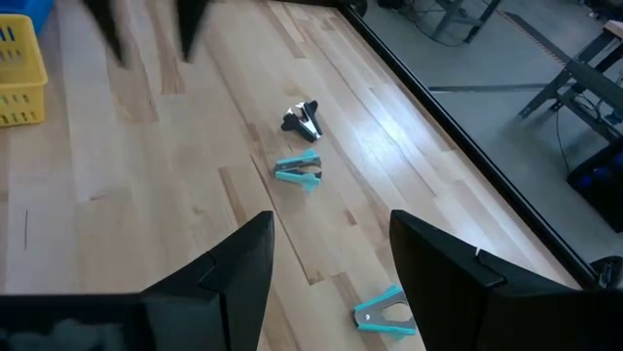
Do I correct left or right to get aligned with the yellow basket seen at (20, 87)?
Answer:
Left, no doubt.
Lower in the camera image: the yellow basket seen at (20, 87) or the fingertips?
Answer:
In the camera image, the fingertips appear lower than the yellow basket seen at (20, 87).
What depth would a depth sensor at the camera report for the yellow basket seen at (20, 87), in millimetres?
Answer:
277 mm, roughly.
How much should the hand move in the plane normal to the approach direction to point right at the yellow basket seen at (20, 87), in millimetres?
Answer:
You'd move 266 mm left and 30 mm up.
